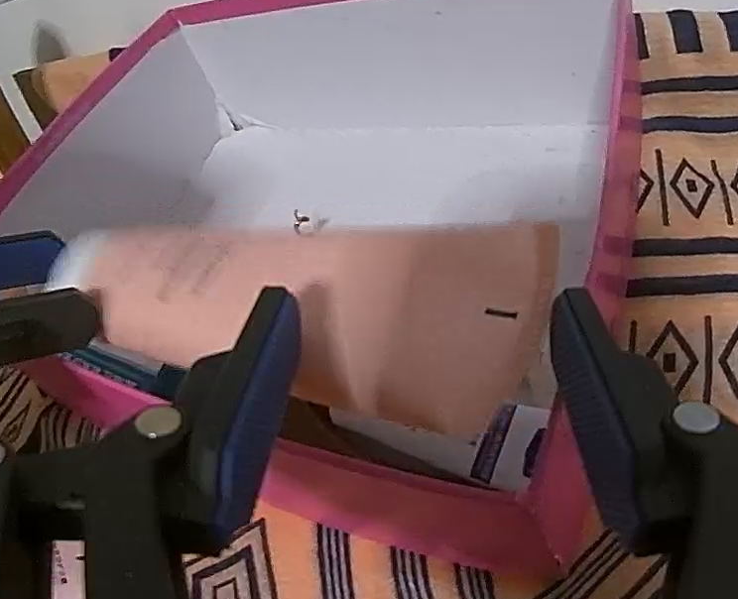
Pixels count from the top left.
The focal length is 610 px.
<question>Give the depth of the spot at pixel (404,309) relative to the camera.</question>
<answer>12.6cm</answer>
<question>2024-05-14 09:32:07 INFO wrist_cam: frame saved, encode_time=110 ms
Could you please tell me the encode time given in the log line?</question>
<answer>110 ms</answer>
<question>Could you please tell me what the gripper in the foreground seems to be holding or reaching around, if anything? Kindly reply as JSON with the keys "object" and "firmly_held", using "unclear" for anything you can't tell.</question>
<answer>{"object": "a peach-coloured, tube-like item with a short dark mark", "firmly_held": "unclear"}</answer>
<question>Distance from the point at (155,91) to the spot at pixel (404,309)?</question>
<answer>30.4cm</answer>
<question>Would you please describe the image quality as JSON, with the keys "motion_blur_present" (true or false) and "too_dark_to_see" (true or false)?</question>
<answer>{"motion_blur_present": true, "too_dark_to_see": false}</answer>
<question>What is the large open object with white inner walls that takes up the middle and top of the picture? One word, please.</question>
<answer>Box</answer>
